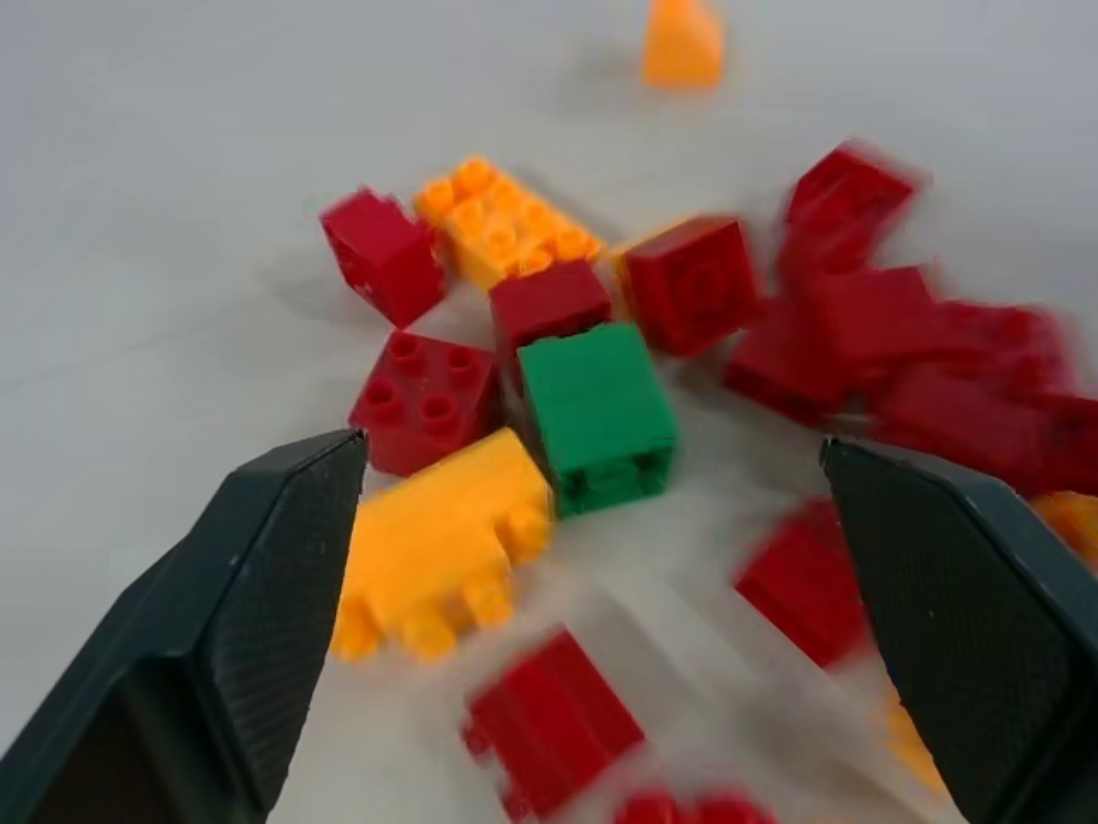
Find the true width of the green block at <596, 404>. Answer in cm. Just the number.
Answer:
3.2
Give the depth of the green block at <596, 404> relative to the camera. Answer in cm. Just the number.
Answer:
17.2
